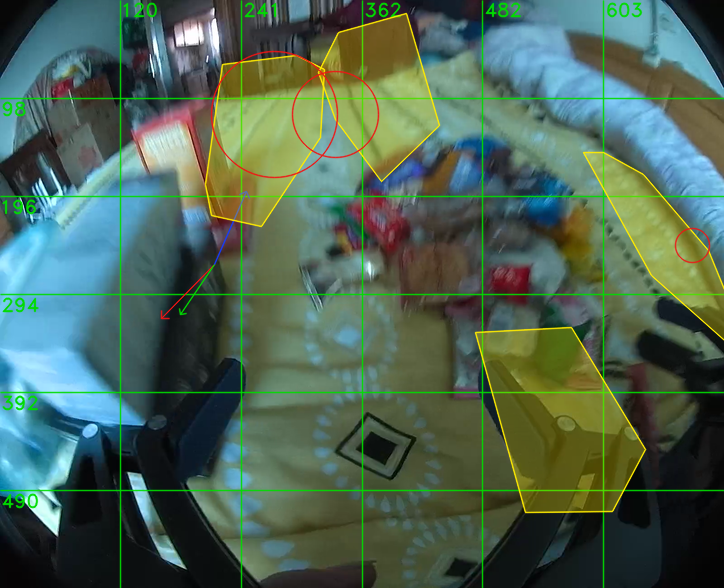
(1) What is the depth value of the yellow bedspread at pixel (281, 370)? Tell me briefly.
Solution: Close to 17.8 centimeters.
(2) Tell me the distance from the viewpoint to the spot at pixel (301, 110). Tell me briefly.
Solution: Roughly 62.9 centimeters.
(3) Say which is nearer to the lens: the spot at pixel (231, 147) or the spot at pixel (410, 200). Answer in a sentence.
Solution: The spot at pixel (410, 200) sits closer.
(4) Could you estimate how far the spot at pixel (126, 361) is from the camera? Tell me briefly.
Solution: Somewhere near 7.6 centimeters.
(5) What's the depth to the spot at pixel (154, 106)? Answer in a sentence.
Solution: The camera is 124.3 centimeters from the spot at pixel (154, 106).
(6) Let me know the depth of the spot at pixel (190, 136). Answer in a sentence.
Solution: I'd say 18.8 centimeters.
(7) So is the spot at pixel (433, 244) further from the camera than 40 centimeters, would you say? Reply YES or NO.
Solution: NO
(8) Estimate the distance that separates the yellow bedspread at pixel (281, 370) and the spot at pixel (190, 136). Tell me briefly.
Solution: About 21.6 centimeters, straight-line.
